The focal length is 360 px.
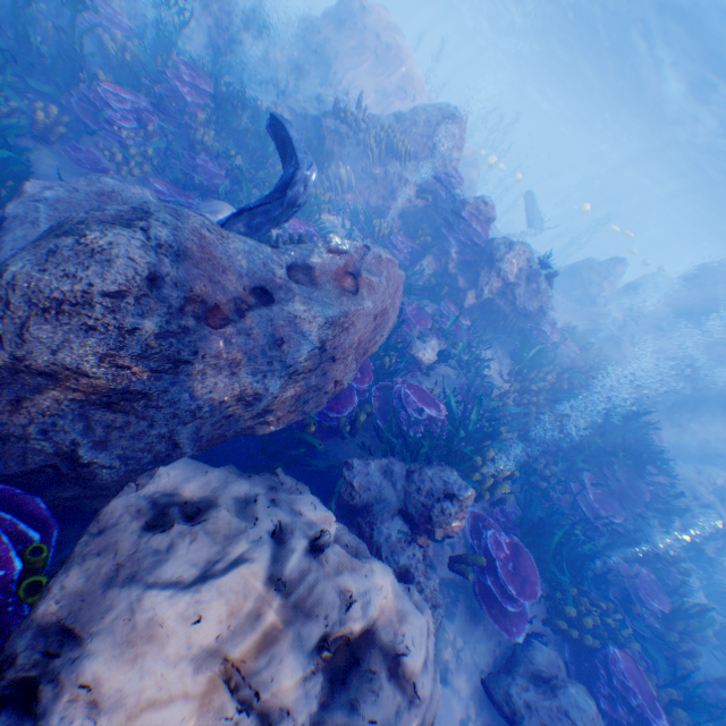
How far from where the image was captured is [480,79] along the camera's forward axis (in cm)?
7238

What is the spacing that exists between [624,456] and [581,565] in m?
3.77

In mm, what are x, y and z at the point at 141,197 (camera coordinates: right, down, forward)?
(-3427, -2551, 5609)

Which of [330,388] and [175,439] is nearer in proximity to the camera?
[175,439]

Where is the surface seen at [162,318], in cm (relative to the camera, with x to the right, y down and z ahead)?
(-188, -42, 340)

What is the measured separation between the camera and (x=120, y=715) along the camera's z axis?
1.78 m

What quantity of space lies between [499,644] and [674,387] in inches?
625

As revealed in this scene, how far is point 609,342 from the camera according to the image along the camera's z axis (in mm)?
16672

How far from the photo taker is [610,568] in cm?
769

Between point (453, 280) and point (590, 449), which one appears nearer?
point (590, 449)

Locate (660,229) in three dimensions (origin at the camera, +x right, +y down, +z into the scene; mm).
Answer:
(45194, -20230, 55094)

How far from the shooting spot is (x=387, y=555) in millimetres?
4477

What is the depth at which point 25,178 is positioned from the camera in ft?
18.7

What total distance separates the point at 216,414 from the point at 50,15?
11025mm

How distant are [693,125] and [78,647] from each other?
3383cm

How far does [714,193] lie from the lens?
92.8 feet

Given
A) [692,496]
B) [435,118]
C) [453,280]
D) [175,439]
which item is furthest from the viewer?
[692,496]

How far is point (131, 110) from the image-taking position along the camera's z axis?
7672 millimetres

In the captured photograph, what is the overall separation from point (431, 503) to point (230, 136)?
10.5 m

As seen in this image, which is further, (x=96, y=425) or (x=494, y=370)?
(x=494, y=370)

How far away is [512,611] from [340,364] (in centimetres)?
493

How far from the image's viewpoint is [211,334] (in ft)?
12.8

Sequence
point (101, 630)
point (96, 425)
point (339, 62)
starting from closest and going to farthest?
point (101, 630)
point (96, 425)
point (339, 62)
